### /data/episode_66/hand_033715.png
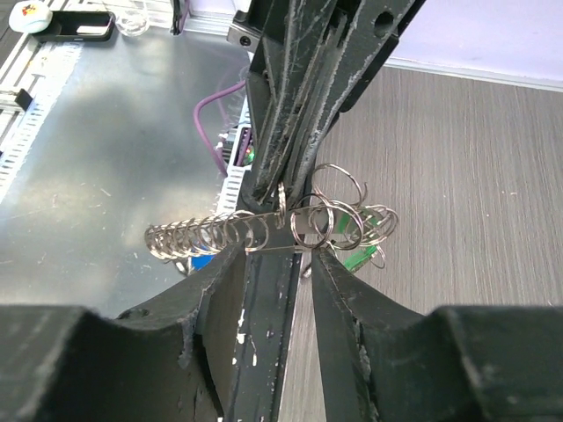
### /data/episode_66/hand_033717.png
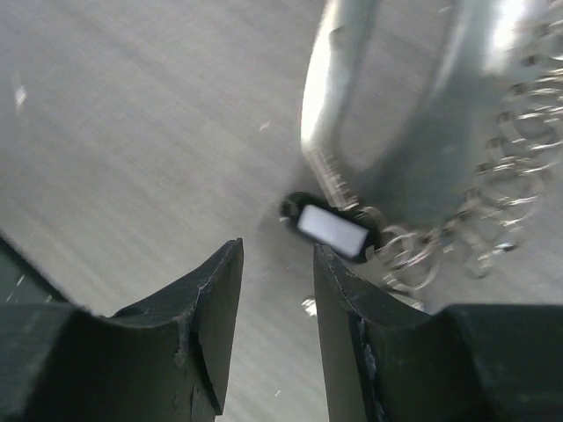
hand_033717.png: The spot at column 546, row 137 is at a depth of 12.6 centimeters.
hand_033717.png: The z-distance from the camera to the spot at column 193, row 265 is 19.2 centimeters.
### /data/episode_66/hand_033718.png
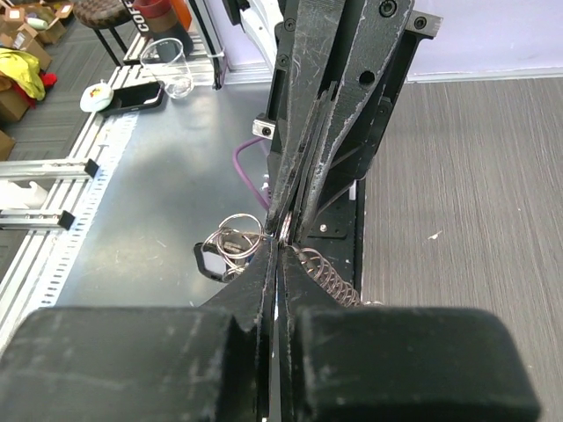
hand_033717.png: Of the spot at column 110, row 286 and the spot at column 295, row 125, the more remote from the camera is the spot at column 110, row 286.
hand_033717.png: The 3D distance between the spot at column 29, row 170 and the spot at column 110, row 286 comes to 9.3 centimeters.
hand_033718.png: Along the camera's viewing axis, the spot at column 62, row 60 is 244.4 centimeters out.
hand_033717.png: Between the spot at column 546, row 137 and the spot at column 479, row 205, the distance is 3.3 centimeters.
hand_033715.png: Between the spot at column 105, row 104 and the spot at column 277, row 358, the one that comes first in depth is the spot at column 277, row 358.
